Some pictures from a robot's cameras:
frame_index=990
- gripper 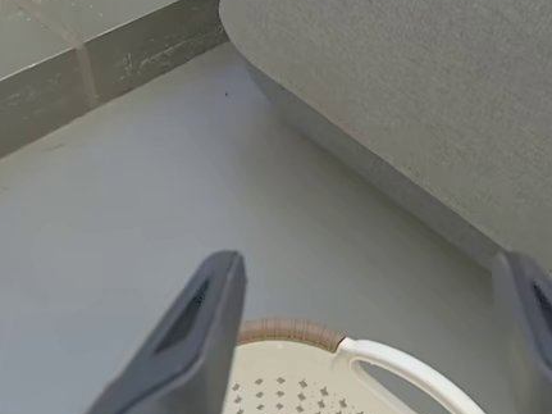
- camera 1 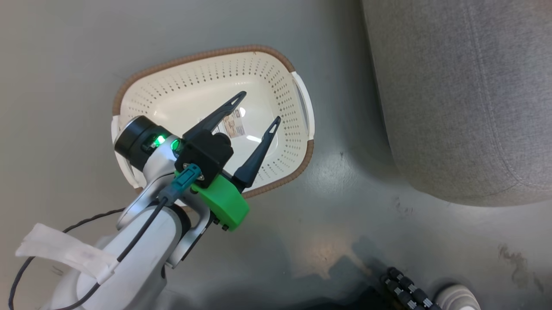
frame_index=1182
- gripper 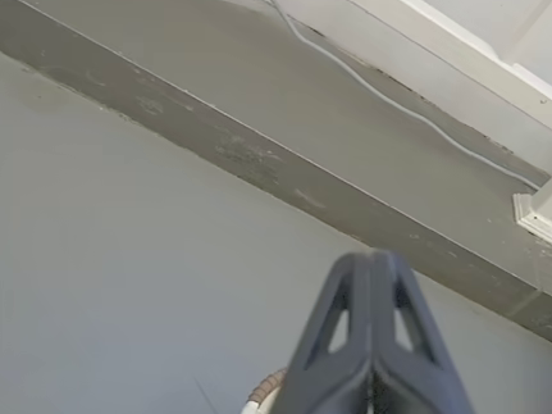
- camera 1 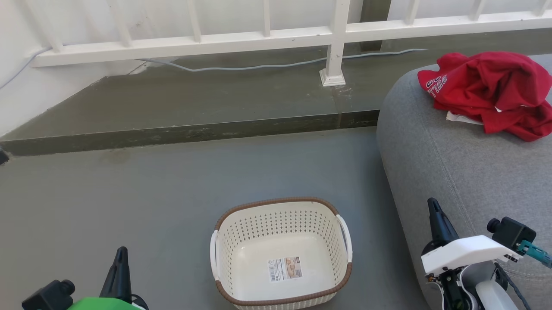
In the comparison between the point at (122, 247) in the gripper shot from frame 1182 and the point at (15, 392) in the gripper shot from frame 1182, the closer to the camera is the point at (15, 392) in the gripper shot from frame 1182.
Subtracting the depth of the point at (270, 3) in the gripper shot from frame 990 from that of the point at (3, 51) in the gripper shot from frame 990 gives 10.3 cm.
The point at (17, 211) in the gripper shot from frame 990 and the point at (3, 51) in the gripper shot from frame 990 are 13.7 cm apart.
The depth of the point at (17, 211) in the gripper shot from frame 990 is 54.0 cm.
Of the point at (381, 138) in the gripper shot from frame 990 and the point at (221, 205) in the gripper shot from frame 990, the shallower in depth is the point at (381, 138) in the gripper shot from frame 990.
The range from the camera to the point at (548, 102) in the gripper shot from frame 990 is 32.3 cm.
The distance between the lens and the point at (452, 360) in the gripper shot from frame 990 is 46.8 cm.
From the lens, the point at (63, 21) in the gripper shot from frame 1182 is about 73.4 cm away.
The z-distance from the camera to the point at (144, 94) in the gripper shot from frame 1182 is 75.9 cm.
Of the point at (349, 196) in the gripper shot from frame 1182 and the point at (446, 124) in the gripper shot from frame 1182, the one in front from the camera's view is the point at (349, 196) in the gripper shot from frame 1182.
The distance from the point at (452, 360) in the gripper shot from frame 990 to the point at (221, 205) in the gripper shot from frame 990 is 23.6 cm.
